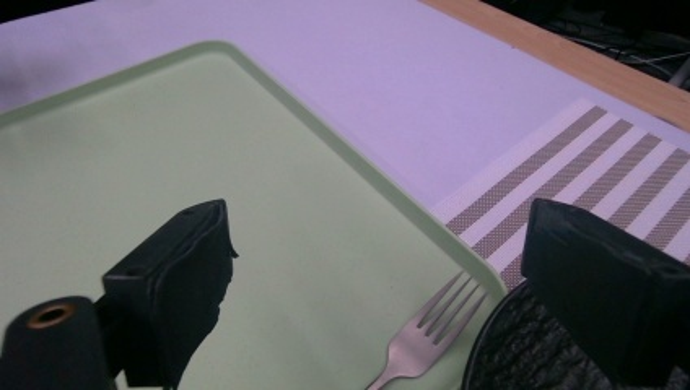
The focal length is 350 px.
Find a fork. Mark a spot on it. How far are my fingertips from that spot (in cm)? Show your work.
Where the fingertips would meet: pixel (372, 222), depth ~ 11.2 cm
Fork: pixel (423, 342), depth ~ 19.2 cm
Forward = object depth - fingertip depth = 19.2 - 11.2 = 8.0 cm
Right of the fingertips ~ 3.5 cm
Down from the fingertips ~ 7.2 cm
Straight-line distance = sqrt(forward**2 + right**2 + down**2) = sqrt(8.0**2 + 3.5**2 + 7.2**2) = 11.3 cm
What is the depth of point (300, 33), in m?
0.398
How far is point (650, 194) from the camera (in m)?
0.253
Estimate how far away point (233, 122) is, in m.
0.304
